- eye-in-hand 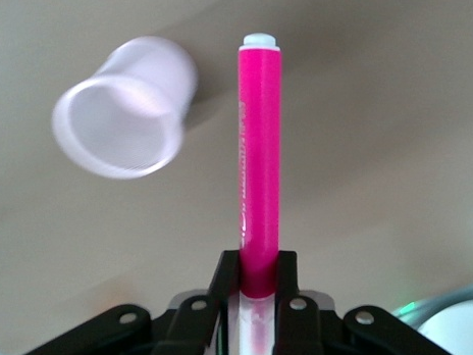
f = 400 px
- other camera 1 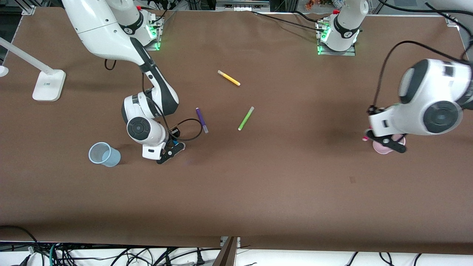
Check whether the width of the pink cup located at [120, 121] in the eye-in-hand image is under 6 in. Yes
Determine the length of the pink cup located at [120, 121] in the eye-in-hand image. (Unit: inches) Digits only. 5
